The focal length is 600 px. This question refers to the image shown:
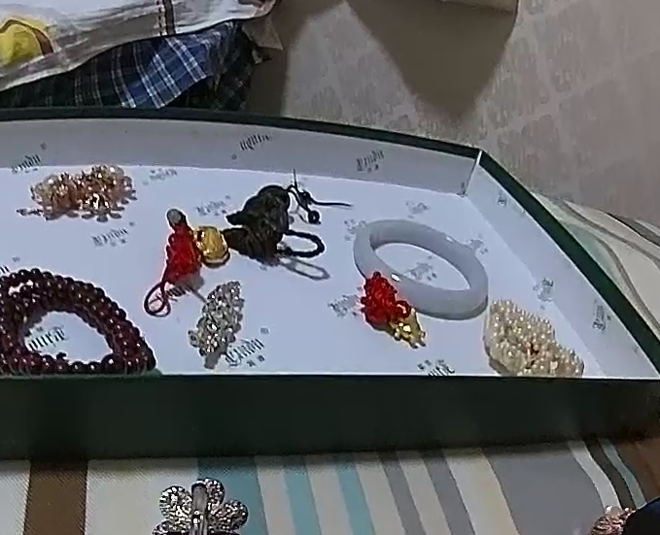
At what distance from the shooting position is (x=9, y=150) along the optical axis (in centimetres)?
28.7

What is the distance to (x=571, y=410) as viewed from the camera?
205mm

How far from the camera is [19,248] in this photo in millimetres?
231

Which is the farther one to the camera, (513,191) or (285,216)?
(513,191)

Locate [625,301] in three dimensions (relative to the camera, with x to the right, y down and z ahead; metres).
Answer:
(0.144, 0.009, 0.266)

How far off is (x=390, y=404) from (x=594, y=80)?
2.480 feet

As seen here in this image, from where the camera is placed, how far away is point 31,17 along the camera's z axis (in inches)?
23.85

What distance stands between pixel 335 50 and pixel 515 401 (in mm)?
831

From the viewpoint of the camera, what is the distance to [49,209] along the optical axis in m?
0.260

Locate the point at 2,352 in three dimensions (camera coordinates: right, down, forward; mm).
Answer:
(-104, 24, 170)

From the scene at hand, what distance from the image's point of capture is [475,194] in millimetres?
383

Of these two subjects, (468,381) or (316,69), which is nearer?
(468,381)

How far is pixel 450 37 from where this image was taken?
32.73 inches

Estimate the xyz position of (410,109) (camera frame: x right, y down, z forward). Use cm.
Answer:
(13.1, -24.8, 90.9)

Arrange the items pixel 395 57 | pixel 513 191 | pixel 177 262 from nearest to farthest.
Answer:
pixel 177 262 < pixel 513 191 < pixel 395 57

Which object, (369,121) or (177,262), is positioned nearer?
(177,262)

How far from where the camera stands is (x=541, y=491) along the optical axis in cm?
19.4

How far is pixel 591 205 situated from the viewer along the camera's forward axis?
82.9 cm

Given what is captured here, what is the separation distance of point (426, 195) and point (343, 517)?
24.9 cm

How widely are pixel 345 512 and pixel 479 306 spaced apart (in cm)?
13.6

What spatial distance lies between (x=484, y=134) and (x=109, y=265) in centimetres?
74.1

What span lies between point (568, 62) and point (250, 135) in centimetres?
62.3

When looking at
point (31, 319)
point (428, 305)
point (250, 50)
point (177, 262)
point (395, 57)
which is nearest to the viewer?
point (31, 319)
